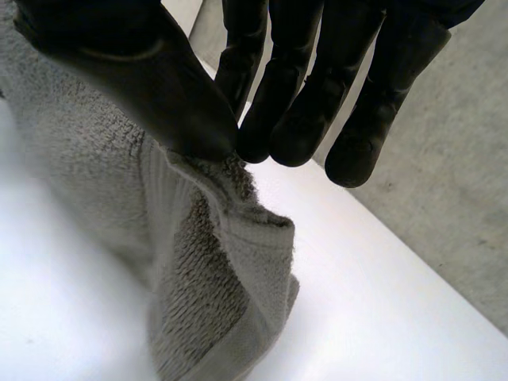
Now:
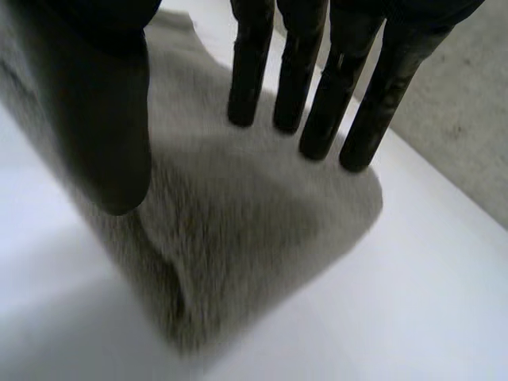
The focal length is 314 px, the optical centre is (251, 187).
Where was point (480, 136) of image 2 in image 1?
[405, 189]
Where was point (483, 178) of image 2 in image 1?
[411, 224]
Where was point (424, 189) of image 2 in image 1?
[356, 236]
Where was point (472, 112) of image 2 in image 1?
[398, 170]
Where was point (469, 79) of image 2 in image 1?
[393, 144]
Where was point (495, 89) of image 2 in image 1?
[412, 152]
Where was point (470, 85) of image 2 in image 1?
[394, 148]
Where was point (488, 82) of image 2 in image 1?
[406, 147]
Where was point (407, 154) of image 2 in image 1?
[348, 205]
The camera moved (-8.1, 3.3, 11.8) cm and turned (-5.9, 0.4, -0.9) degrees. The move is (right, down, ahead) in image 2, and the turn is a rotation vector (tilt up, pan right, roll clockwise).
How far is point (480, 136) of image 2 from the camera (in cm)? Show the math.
Same point in image 1: (405, 189)
Lens distortion: small
Without the rotation = (405, 189) rotated by (5.9, -0.4, 0.9) degrees = (403, 159)
Parallax in x = 403 - 480 = -77 px
Pixels from centre = 403 - 251 = 152 px
Depth = (focal length * move right - pixels from centre * move ahead) / parallax = (314 * (-8.1) - 152 * 11.8) / (-77) = (-2543.4 - 1793.6) / (-77) = -4337 / (-77) = 56.3 cm
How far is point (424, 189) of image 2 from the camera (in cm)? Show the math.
Same point in image 1: (356, 236)
Lens distortion: small
Without the rotation = (356, 236) rotated by (5.9, -0.4, 0.9) degrees = (352, 205)
Parallax in x = 352 - 424 = -72 px
Pixels from centre = 352 - 251 = 101 px
Depth = (focal length * move right - pixels from centre * move ahead) / parallax = (314 * (-8.1) - 101 * 11.8) / (-72) = (-2543.4 - 1191.8) / (-72) = -3735.2 / (-72) = 51.9 cm
